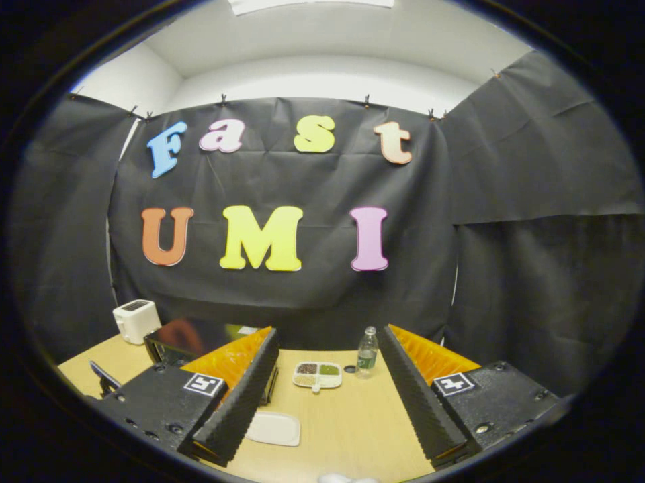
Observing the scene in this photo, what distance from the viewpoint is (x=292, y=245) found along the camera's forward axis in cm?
91.3

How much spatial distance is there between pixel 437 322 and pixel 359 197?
2.683ft

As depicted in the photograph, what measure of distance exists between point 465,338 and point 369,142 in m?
1.19

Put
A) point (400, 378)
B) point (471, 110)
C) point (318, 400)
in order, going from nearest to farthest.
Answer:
point (400, 378) < point (318, 400) < point (471, 110)

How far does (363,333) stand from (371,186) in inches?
30.78

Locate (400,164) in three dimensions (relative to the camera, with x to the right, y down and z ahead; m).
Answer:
(0.389, -0.442, 0.967)

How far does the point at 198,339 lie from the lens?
0.48 metres

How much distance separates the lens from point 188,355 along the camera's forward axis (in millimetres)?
389

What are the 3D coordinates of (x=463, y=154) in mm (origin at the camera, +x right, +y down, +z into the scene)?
(706, -502, 816)

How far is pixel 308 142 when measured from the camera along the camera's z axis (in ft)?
3.11

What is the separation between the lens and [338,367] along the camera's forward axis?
0.64 m

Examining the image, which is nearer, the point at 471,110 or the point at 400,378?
the point at 400,378

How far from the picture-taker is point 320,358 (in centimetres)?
72.8

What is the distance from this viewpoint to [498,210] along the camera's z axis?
634 mm

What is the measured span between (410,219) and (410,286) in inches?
14.41

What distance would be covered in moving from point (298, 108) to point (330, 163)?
17.26 inches

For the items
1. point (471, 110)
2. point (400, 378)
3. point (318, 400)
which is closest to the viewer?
point (400, 378)

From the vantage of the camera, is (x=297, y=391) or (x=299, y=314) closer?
(x=297, y=391)

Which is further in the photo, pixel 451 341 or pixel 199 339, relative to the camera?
pixel 451 341

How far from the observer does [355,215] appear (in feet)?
3.06

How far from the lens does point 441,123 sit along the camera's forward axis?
3.109 feet

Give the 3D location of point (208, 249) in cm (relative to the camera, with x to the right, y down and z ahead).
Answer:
(-50.6, 3.6, 85.7)

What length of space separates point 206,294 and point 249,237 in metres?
0.36
